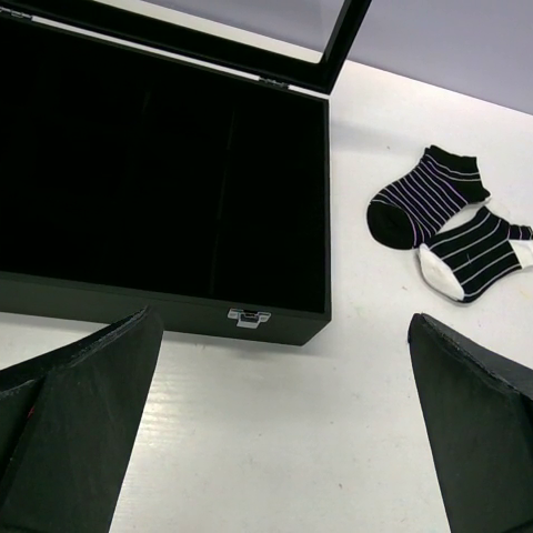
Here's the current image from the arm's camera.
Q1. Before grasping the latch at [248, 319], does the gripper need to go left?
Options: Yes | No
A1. Yes

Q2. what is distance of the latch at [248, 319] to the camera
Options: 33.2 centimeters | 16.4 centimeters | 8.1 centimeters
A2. 33.2 centimeters

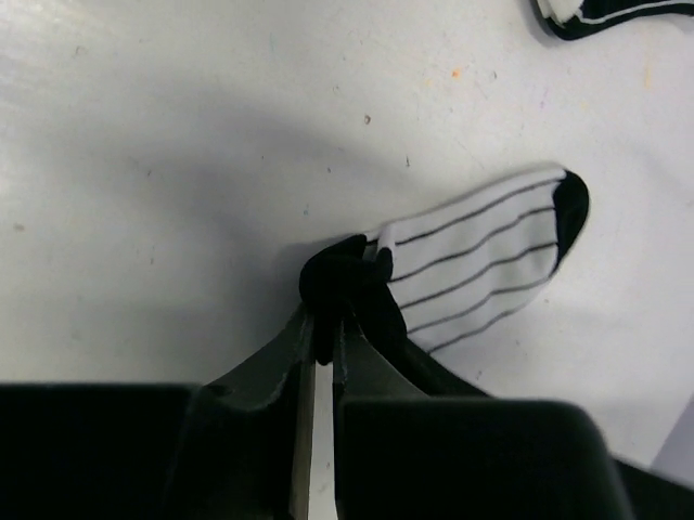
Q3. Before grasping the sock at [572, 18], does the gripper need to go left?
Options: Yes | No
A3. No

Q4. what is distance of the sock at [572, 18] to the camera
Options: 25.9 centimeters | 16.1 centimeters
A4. 16.1 centimeters

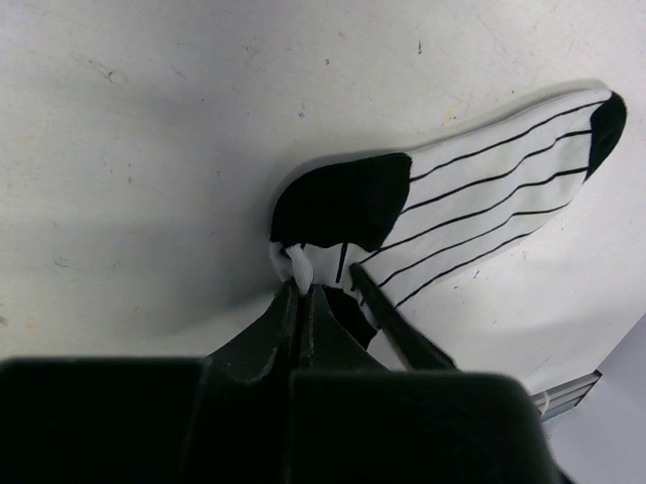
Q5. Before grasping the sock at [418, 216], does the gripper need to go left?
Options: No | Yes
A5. No

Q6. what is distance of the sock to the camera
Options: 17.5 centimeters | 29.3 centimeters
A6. 17.5 centimeters

